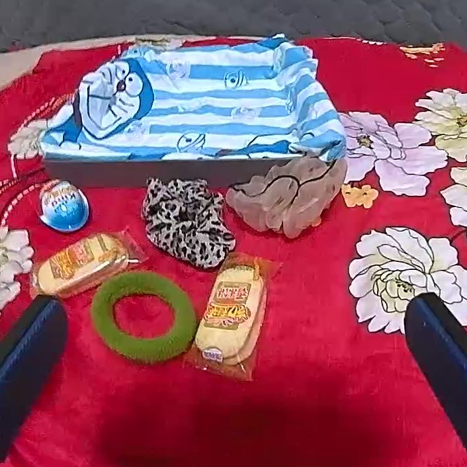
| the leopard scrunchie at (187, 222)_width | 0.072 m |
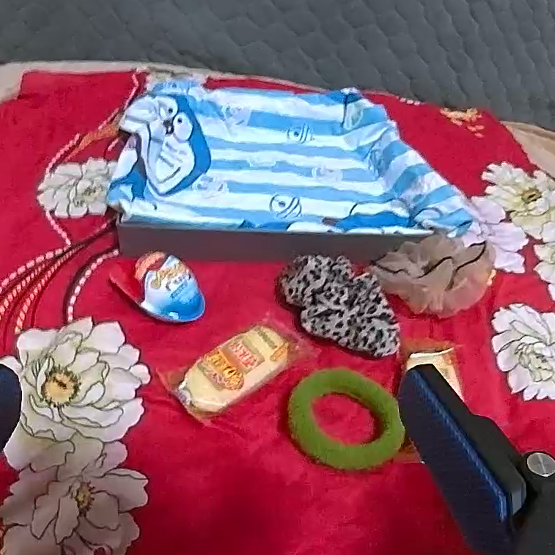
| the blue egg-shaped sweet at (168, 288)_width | 0.043 m |
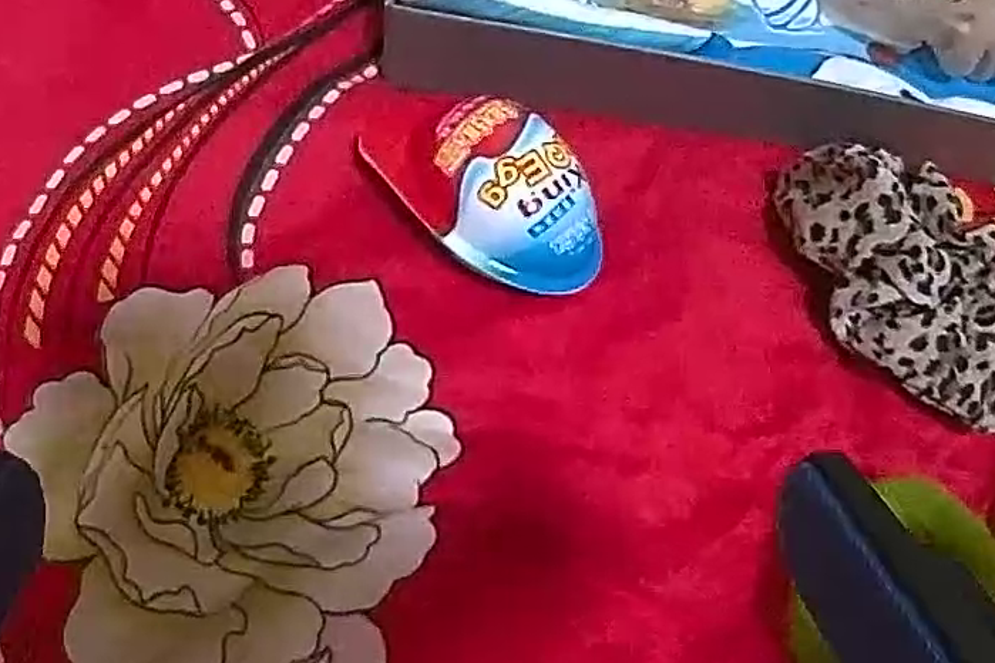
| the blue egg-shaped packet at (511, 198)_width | 0.065 m |
